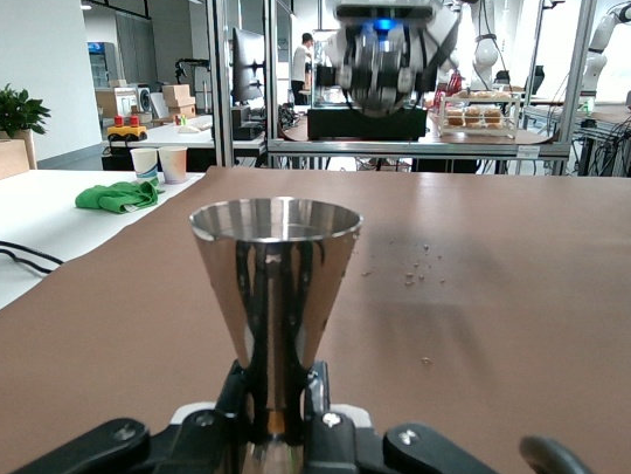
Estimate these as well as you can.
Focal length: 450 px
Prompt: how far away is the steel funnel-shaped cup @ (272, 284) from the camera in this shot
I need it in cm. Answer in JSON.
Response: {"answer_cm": 10.9}

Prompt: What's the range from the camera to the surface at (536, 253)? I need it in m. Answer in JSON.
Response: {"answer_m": 0.684}

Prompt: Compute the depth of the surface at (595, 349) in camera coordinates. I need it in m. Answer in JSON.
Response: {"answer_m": 0.446}

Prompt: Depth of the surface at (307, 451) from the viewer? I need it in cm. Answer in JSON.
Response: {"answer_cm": 10.4}

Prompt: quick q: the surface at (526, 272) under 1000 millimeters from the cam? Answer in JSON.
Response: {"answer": true}

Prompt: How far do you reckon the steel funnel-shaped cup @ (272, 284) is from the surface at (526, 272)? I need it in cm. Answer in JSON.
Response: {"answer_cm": 59.0}

